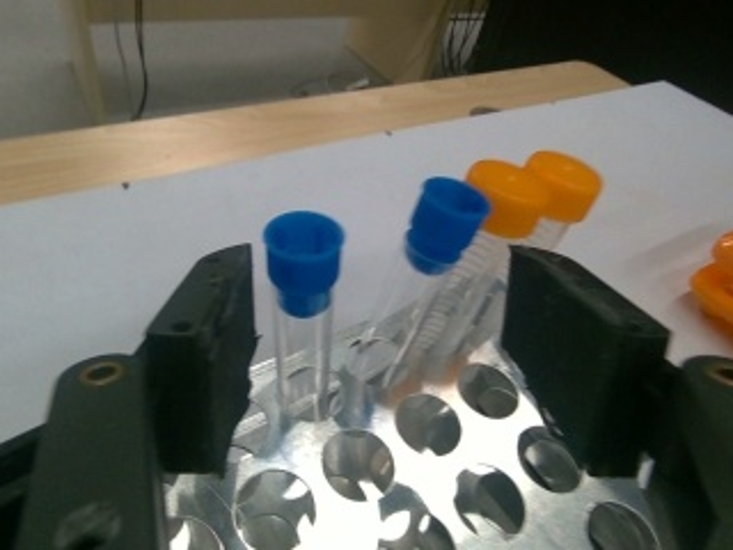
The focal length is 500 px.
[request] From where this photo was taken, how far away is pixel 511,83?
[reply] about 0.565 metres
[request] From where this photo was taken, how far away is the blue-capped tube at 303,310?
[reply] about 0.091 metres
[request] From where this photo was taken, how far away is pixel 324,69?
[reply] about 2.061 metres
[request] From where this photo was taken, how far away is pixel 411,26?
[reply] about 1.855 metres
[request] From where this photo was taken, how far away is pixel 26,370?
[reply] about 0.197 metres
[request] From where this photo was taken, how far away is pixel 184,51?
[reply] about 1.954 metres
